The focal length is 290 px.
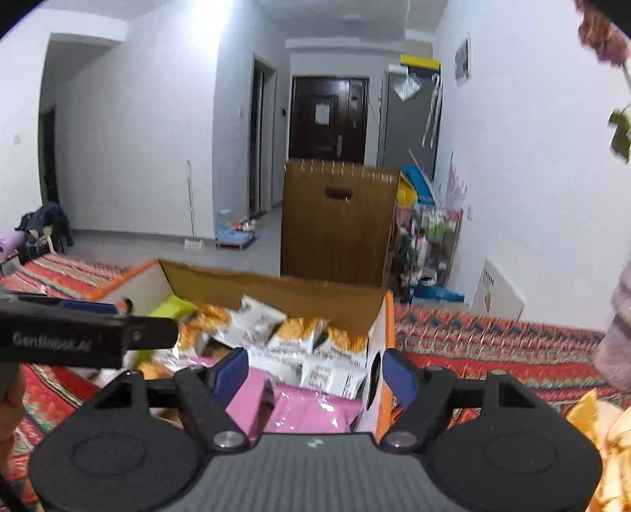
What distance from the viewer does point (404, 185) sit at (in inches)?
90.59

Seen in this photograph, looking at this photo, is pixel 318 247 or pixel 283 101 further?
pixel 283 101

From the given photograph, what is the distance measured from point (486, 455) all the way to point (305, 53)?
489.7 centimetres

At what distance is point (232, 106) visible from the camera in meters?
2.420

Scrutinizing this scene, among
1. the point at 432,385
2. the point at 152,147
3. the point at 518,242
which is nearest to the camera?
the point at 432,385

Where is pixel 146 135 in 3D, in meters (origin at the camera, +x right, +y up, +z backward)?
(-1.695, 1.479, -2.275)

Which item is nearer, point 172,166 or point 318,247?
point 318,247

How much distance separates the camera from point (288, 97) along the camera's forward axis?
12.611 ft

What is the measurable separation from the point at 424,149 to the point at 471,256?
58.66 inches

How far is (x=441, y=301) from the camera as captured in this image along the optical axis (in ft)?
4.652

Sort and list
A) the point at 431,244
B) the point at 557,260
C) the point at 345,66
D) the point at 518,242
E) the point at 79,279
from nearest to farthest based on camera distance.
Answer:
1. the point at 79,279
2. the point at 557,260
3. the point at 518,242
4. the point at 431,244
5. the point at 345,66

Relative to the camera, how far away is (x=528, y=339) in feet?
1.162

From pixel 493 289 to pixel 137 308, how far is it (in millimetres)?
1175

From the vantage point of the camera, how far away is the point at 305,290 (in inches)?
13.63

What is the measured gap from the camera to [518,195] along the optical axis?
2.886 ft

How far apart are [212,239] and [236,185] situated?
0.686m

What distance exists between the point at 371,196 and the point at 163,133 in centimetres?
240.5

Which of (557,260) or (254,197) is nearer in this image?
(557,260)

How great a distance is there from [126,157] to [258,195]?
1.779 metres

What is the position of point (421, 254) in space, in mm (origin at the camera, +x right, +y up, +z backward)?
(656, 185, -1760)

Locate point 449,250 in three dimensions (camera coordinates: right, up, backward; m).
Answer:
(0.828, 0.209, -1.703)

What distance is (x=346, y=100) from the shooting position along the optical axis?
3722mm

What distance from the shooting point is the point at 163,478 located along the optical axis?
39mm
